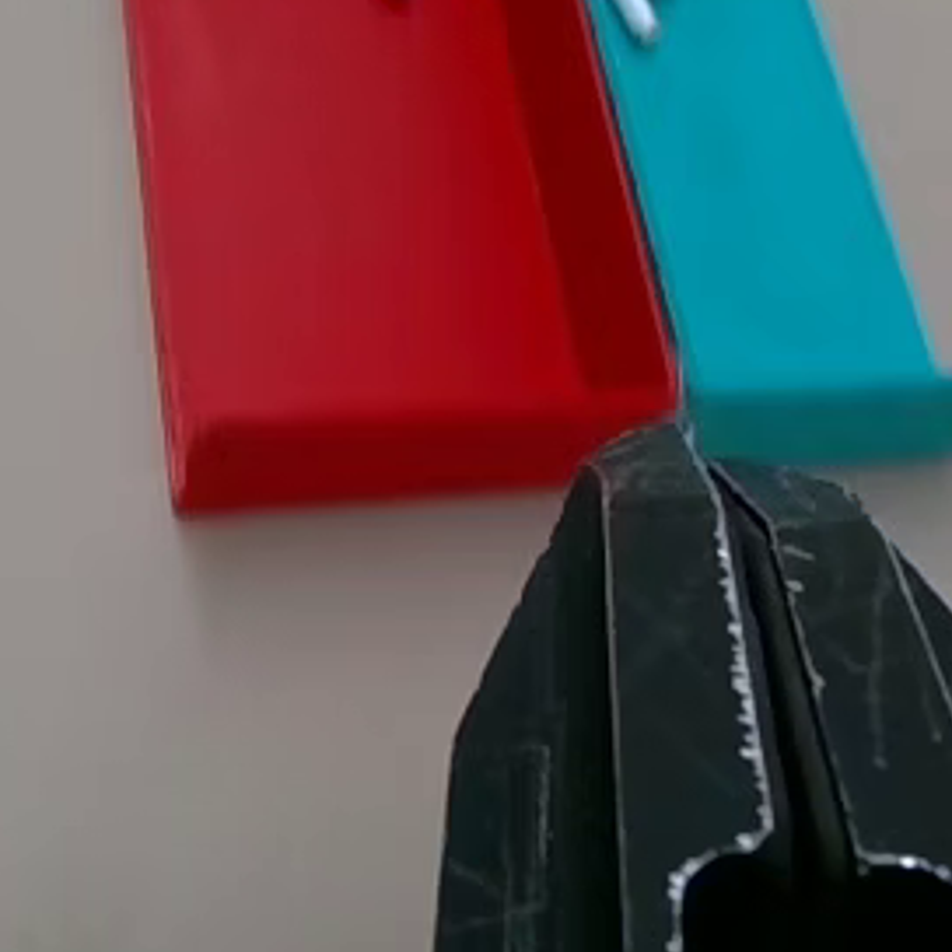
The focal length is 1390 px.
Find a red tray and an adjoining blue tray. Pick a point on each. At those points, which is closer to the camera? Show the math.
Red tray: at (404, 295), depth ≈ 24.0 cm
Adjoining blue tray: at (771, 295), depth ≈ 26.9 cm
Comparison: 24.0 < 26.9
Closer to the camera: red tray
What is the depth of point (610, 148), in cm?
23.8
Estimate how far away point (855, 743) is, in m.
0.063
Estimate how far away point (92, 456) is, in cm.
21.2
